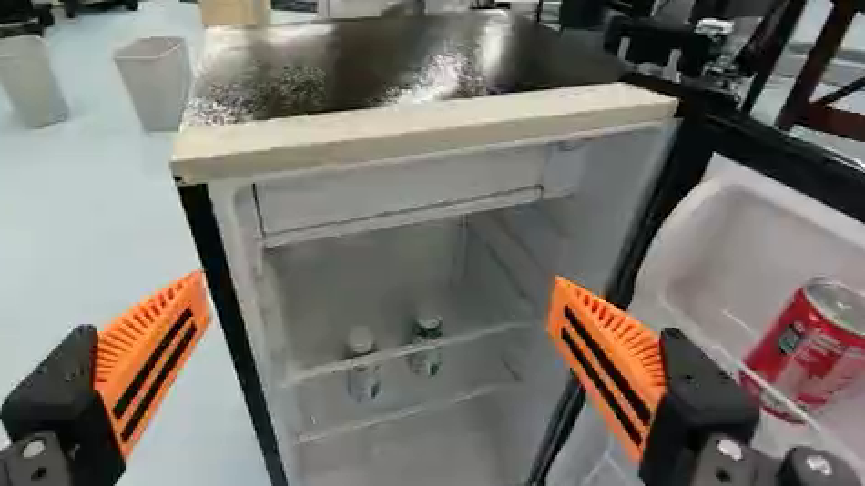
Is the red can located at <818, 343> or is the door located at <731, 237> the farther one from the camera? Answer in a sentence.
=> When the red can located at <818, 343> and the door located at <731, 237> are compared by camera distance, the farther is the door.
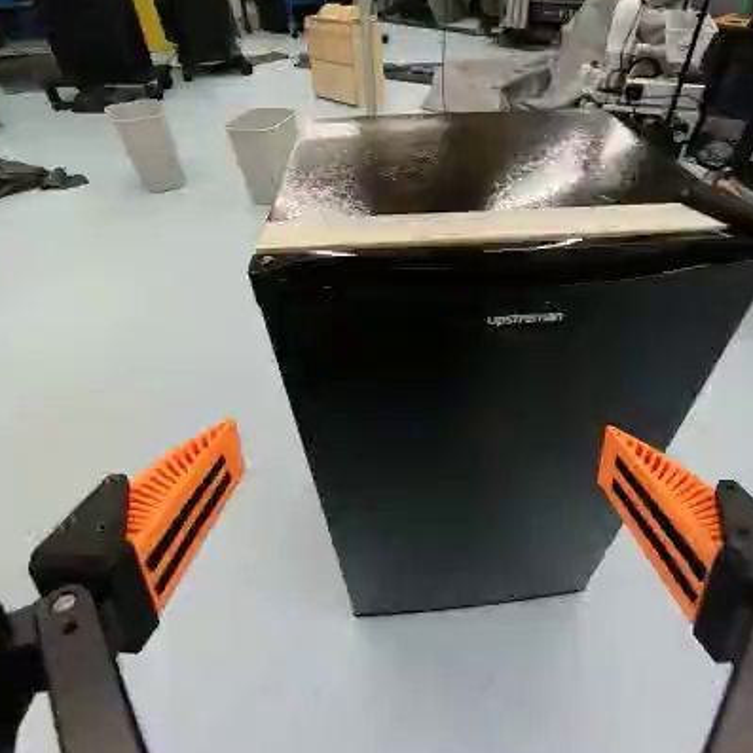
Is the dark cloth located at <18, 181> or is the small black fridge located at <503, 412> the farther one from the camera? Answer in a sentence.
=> When the dark cloth located at <18, 181> and the small black fridge located at <503, 412> are compared by camera distance, the farther is the dark cloth.
